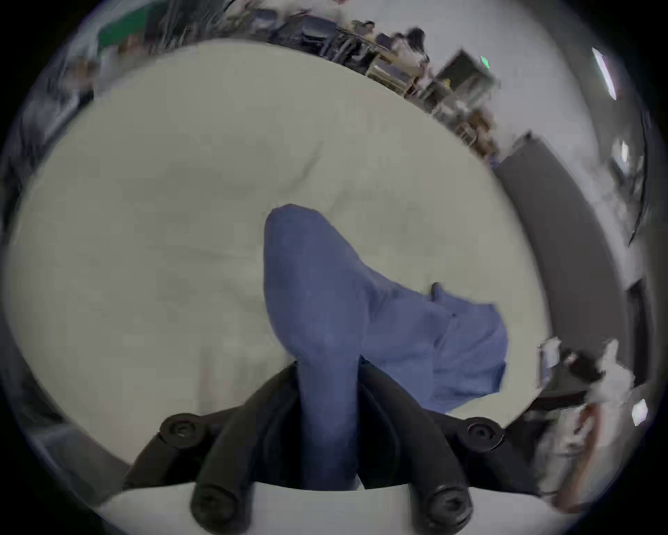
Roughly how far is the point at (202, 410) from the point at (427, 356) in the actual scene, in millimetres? Close to 238 mm.
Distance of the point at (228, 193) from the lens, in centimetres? Estimated at 22.7 cm.
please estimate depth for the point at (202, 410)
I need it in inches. About 5.4 in from the camera.
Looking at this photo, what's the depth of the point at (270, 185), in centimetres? Somewhere near 25.3 cm.
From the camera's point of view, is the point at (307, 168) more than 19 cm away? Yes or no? Yes.
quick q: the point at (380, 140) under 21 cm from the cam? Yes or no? No.
